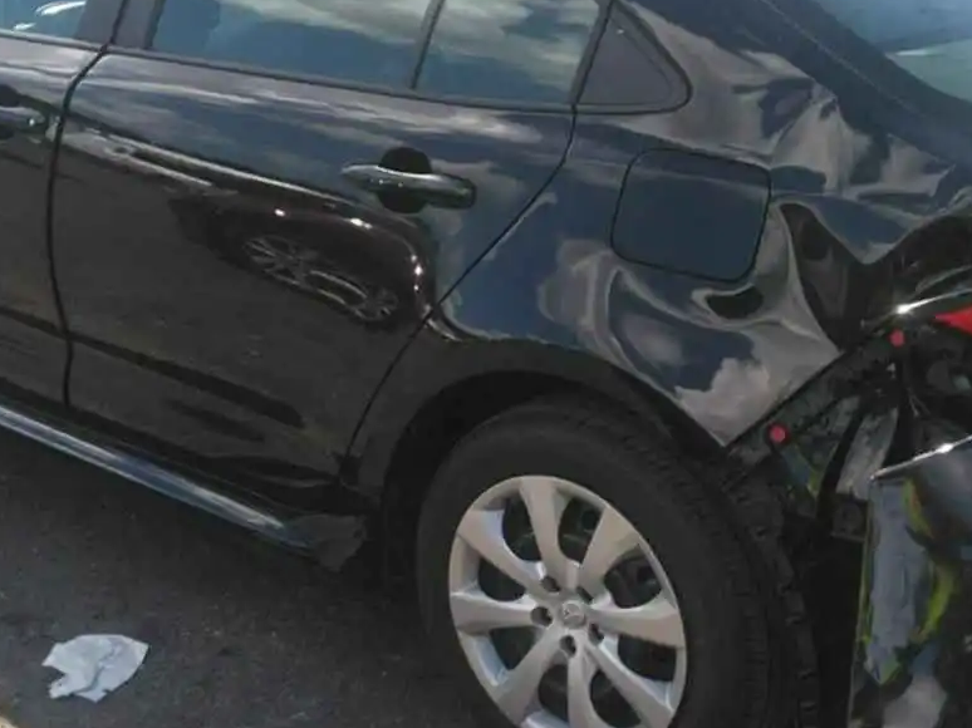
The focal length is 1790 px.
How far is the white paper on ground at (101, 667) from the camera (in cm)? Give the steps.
Edges: (43, 660), (146, 656)
Actual size ~ 20.0 cm
Size in pixels = sqrt((146 - 43)**2 + (660 - 656)**2) = 103 px
Distance = focal length * actual size / size in pixels = 1790 * 20.0 / 103 = 347.6 cm
